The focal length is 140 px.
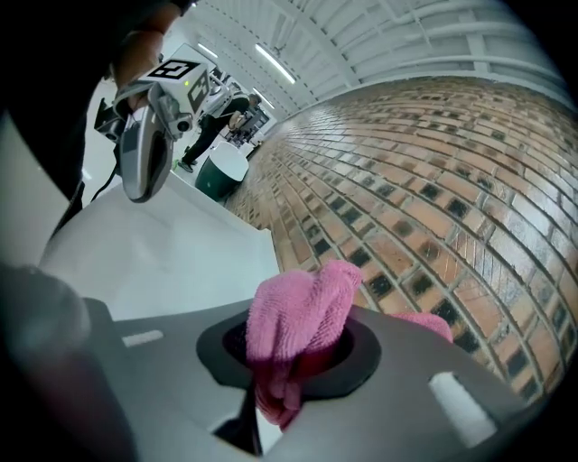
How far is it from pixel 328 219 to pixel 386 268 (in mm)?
226

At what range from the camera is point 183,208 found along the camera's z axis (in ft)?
1.196

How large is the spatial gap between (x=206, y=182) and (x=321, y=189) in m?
1.713

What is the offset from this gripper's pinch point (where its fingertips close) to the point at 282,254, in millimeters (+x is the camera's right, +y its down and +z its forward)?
(-25, 39, 384)

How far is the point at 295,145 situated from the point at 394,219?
1166 millimetres

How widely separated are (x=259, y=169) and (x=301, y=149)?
0.817 m

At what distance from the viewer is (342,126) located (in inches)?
28.88

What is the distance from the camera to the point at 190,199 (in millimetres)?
391

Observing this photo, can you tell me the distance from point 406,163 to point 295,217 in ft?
1.409

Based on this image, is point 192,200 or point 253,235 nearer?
point 192,200

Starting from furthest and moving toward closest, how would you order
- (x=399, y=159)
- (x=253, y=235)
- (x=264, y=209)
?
(x=264, y=209), (x=253, y=235), (x=399, y=159)

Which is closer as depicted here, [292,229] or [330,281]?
[330,281]

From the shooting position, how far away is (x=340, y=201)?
0.426m

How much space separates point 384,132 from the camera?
1.457ft

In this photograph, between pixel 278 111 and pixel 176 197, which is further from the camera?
pixel 278 111

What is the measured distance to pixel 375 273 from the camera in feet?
0.830

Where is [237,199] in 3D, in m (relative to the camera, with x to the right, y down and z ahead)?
(-0.641, -0.345, 1.548)

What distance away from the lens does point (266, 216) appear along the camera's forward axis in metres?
0.741

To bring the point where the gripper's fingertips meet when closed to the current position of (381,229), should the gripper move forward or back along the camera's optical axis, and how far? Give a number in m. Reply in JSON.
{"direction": "forward", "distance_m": 0.183}

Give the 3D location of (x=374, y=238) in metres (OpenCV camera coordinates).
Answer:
(0.195, 0.023, 0.292)

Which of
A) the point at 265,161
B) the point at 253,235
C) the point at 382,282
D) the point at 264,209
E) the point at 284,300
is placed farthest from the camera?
the point at 265,161

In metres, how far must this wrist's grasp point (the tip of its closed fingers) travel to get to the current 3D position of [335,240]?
0.292

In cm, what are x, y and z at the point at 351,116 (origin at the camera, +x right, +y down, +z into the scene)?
(41.5, -76.6, 73.5)

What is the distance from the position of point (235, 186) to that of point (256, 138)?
2479 millimetres

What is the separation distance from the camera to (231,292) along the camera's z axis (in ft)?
1.157

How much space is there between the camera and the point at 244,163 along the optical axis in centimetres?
218.5

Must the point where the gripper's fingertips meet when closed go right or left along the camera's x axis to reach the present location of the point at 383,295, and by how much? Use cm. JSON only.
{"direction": "right", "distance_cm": 18.5}
